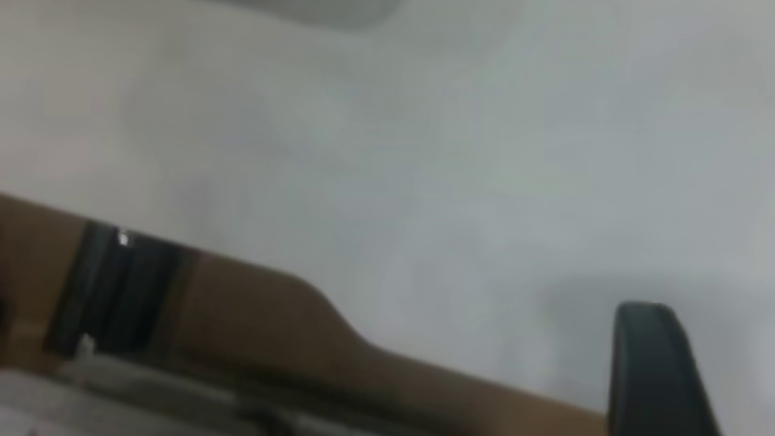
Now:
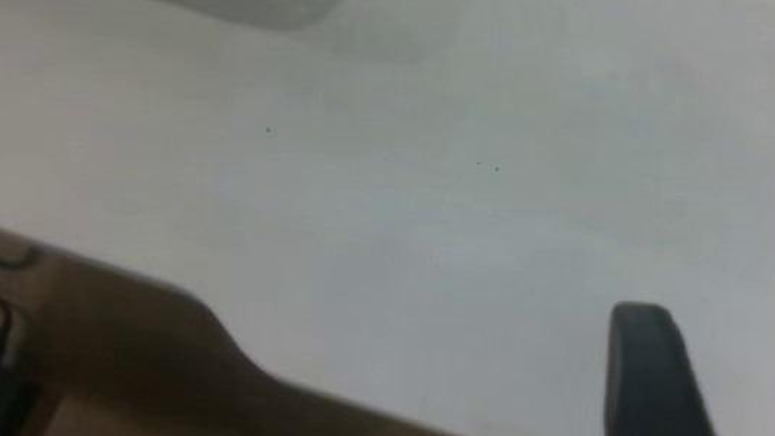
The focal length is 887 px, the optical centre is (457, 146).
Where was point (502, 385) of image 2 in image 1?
[567, 349]
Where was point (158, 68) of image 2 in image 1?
[250, 77]
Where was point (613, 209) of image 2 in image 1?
[664, 188]
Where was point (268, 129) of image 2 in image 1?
[351, 129]
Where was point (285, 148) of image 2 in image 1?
[368, 146]
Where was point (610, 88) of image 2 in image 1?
[663, 68]
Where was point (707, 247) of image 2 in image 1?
[751, 220]
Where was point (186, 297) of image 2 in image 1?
[298, 283]
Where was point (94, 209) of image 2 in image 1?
[214, 211]
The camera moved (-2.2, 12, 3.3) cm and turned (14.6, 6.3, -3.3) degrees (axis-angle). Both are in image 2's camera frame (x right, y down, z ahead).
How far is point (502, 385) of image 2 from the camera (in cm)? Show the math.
Same point in image 1: (567, 349)
Lens distortion: small
Corrected for the turn = (567, 349) rotated by (-14.6, -6.3, 3.3) degrees = (455, 609)
Shift in y = 609 - 385 = 224 px
Pixels from centre = 609 - 146 = 463 px
Depth = (focal length * move down - pixels from centre * move ahead) / shift = (887 * 12 - 463 * 3.3) / 224 = (10644 - 1527.9) / 224 = 9116.1 / 224 = 40.7 cm
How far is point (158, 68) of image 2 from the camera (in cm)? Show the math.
Same point in image 1: (250, 77)
Lens distortion: small
Corrected for the turn = (250, 77) rotated by (-14.6, -6.3, 3.3) degrees = (138, 291)
Shift in y = 291 - 68 = 223 px
Pixels from centre = 291 - 146 = 145 px
Depth = (focal length * move down - pixels from centre * move ahead) / shift = (887 * 12 - 145 * 3.3) / 223 = (10644 - 478.5) / 223 = 10165.5 / 223 = 45.6 cm
